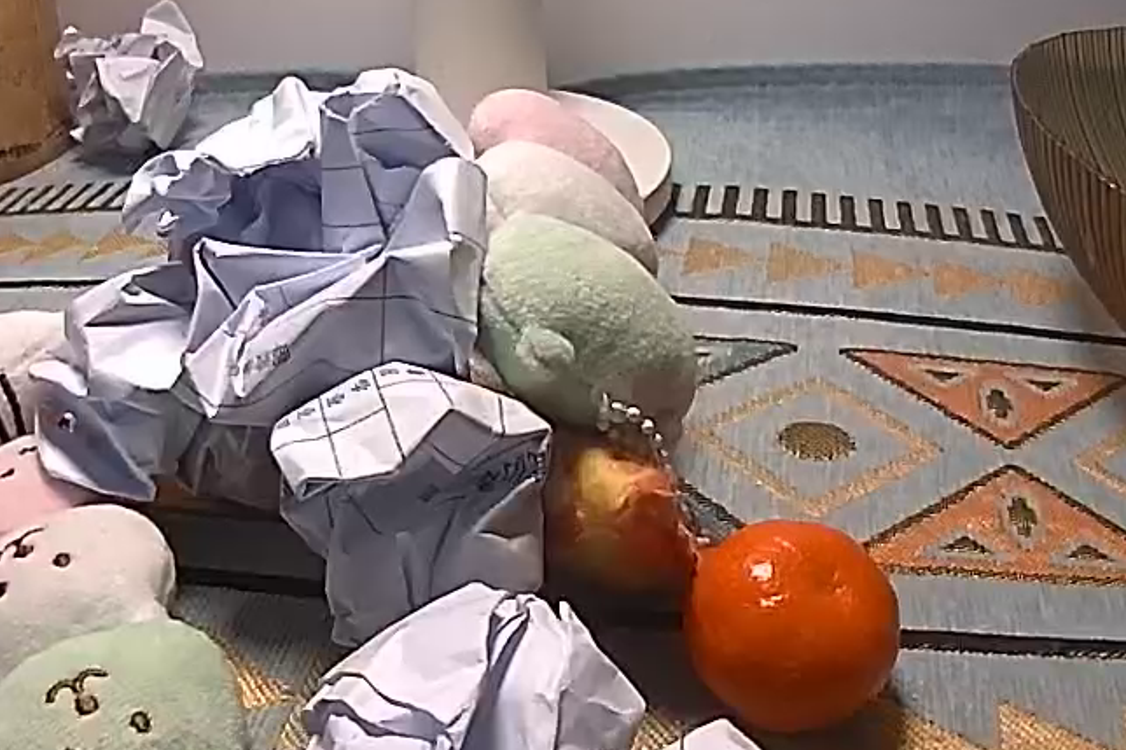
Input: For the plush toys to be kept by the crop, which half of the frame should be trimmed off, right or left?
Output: Right
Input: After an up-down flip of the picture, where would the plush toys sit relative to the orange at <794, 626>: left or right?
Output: Left
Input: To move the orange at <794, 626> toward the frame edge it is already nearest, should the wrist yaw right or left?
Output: Left
